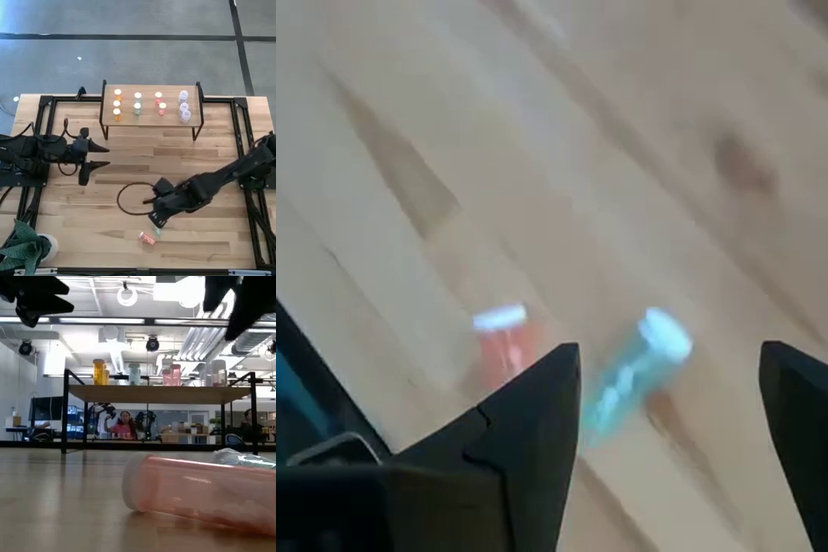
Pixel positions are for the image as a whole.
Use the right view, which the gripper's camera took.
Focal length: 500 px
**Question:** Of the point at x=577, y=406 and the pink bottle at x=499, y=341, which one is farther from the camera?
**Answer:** the pink bottle at x=499, y=341

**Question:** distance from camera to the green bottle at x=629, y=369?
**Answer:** approximately 9.5 in

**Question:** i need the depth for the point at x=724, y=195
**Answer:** approximately 8.7 in

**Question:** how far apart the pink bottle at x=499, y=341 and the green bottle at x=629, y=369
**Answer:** approximately 2.9 in

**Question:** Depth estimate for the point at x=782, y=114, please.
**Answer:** approximately 8.2 in

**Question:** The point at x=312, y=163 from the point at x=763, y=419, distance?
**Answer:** approximately 11.4 in

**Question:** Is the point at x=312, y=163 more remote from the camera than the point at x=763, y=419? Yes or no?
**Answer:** yes

